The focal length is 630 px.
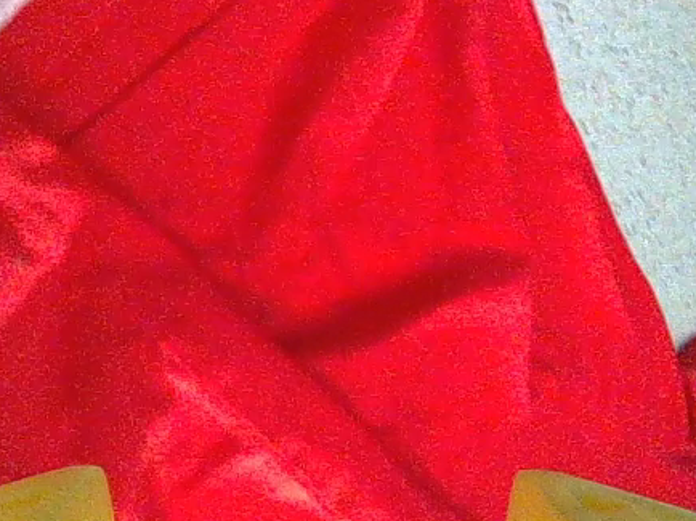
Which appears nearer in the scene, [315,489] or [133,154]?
[133,154]

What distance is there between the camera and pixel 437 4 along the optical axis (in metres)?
0.232

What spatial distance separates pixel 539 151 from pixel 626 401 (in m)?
0.185

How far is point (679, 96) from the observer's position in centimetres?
37.1

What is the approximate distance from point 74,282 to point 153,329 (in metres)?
0.026

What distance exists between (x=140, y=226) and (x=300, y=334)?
7.1cm

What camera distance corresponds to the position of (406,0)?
21.7 cm

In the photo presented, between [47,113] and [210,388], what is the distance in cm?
9.2

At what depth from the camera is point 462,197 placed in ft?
0.861

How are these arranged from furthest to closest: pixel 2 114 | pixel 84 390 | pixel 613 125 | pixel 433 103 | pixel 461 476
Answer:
pixel 613 125, pixel 461 476, pixel 433 103, pixel 84 390, pixel 2 114

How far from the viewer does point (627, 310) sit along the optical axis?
1.208 ft

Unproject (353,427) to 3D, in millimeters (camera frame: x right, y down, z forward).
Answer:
(2, 62, 232)

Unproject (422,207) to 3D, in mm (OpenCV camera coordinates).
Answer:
(29, -21, 251)

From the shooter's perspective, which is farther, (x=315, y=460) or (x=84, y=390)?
(x=315, y=460)

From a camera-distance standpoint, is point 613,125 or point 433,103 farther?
point 613,125

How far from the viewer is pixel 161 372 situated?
18.1 cm

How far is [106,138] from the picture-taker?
0.554ft

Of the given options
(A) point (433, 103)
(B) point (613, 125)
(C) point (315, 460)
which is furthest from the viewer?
(B) point (613, 125)

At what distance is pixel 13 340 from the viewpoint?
0.514 feet

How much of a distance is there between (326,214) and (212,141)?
5.1 centimetres

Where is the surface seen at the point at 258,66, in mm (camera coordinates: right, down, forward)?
(-28, -61, 195)

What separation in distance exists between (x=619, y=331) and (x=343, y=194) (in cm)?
21.8

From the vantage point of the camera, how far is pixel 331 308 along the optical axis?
0.227 metres
